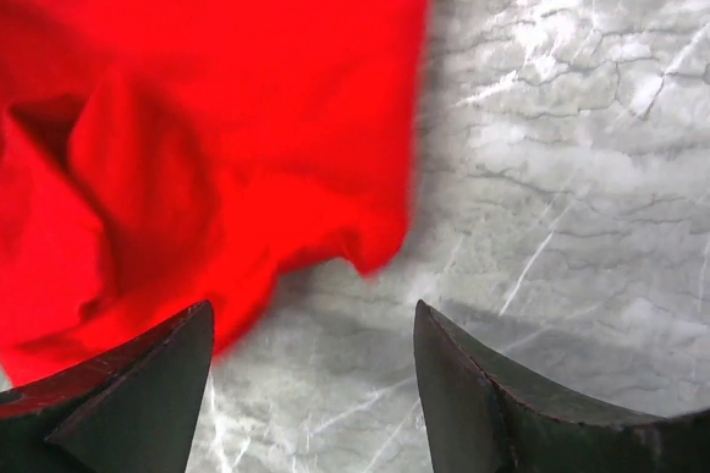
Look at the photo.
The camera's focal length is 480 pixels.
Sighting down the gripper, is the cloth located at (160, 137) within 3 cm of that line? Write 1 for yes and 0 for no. 0
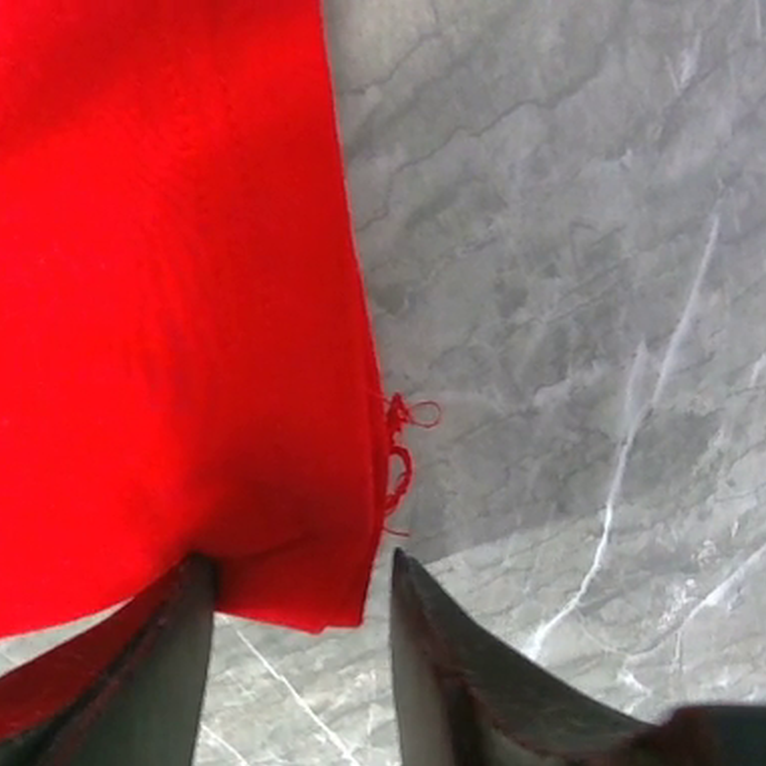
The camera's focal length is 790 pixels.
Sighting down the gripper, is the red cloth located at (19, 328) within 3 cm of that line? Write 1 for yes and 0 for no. 0
